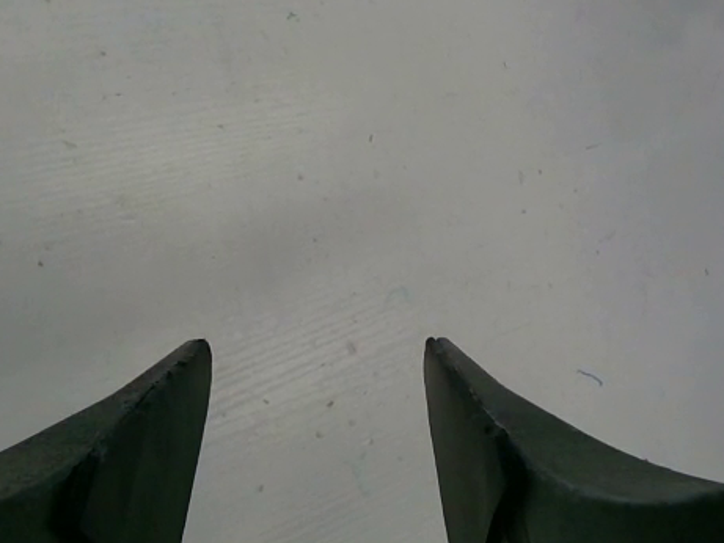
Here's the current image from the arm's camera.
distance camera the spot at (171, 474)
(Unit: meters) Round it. 0.11 m
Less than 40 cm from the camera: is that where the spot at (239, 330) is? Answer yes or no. Yes
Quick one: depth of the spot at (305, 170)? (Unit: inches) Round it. 12 in
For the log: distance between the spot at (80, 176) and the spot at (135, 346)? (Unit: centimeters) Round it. 7 cm
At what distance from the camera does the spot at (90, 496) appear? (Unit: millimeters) 77 mm
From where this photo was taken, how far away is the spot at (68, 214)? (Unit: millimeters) 244 mm
